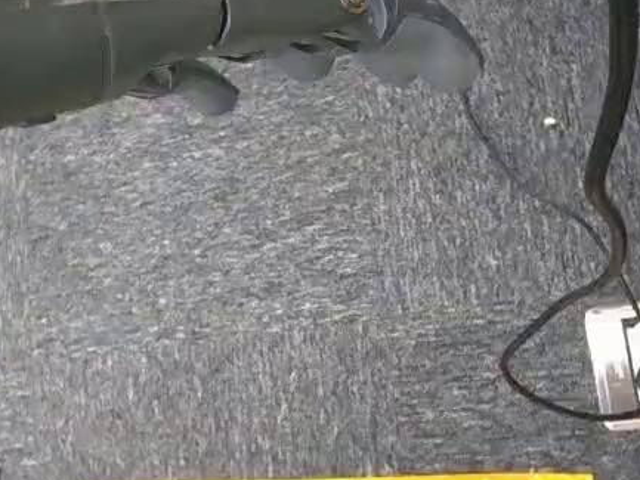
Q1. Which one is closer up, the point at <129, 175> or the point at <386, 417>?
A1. the point at <386, 417>

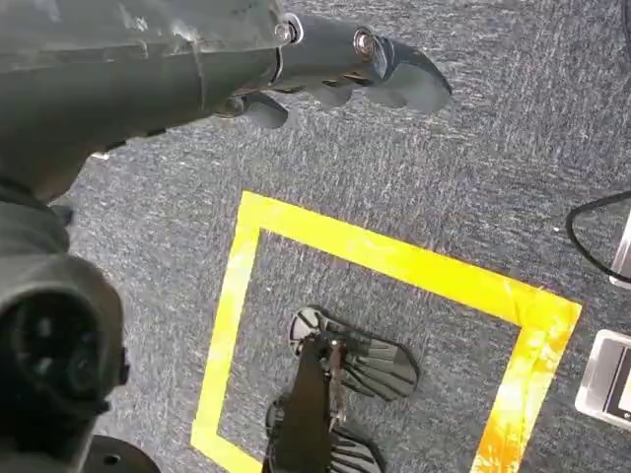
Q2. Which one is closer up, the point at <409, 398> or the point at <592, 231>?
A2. the point at <592, 231>

